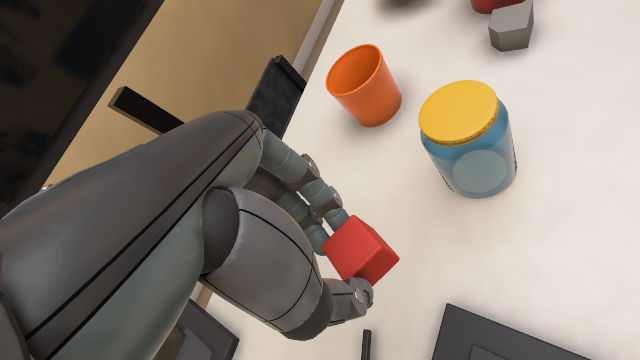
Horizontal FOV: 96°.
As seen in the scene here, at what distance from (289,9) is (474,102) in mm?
2080

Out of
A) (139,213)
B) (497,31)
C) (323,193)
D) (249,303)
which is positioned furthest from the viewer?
(497,31)

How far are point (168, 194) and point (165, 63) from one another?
166.1 centimetres

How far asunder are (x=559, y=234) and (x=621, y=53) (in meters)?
0.212

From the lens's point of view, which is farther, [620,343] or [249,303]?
[620,343]

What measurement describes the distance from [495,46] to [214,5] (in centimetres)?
164.6

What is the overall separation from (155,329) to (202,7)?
186.1 cm

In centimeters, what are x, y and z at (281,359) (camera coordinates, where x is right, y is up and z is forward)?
(-5.1, -23.6, 38.4)

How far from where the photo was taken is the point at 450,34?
45.8cm

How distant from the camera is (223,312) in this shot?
0.480 metres

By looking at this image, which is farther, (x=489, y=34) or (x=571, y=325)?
(x=489, y=34)

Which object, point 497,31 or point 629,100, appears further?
point 497,31

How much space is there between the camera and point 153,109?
2.165 feet

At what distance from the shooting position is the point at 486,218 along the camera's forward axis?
317 mm

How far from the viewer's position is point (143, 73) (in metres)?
1.382

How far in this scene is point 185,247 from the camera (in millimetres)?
71

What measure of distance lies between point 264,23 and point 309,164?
77.32 inches

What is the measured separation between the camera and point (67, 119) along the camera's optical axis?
567 mm

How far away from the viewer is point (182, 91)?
1.524m

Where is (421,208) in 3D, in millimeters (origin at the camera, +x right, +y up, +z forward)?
(126, -36, 364)

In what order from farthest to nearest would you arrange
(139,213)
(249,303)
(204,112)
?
(204,112) > (249,303) > (139,213)

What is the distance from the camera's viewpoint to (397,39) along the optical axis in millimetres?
523

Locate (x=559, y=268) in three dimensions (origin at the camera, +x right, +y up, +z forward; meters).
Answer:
(0.218, -0.080, 0.265)
